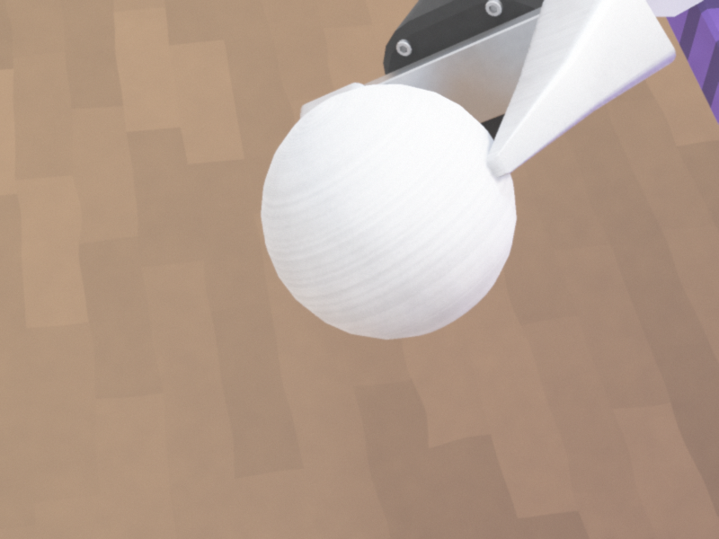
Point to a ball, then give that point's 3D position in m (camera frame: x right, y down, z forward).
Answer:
(387,212), at (0.007, -0.014, 0.360)

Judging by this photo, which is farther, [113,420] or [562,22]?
[113,420]

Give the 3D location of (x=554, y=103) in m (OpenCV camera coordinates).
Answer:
(0.050, -0.042, 0.380)

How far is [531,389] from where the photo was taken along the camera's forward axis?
1412 millimetres

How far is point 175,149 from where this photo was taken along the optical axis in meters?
1.598

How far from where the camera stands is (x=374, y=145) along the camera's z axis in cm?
36.4

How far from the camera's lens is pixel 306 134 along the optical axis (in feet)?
1.231

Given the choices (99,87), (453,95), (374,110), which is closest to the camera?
(374,110)

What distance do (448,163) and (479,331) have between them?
1.097 meters

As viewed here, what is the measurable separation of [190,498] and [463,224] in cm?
98.9

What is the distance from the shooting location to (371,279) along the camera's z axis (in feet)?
1.200

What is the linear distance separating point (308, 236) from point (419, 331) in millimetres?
40

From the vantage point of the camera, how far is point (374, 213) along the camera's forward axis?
0.361 metres

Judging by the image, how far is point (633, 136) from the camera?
1.647 metres

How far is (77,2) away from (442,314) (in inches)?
57.11

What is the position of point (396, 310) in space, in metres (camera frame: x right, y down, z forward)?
(0.009, 0.010, 0.372)

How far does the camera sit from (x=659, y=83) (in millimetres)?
1707

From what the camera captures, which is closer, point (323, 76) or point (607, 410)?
point (607, 410)
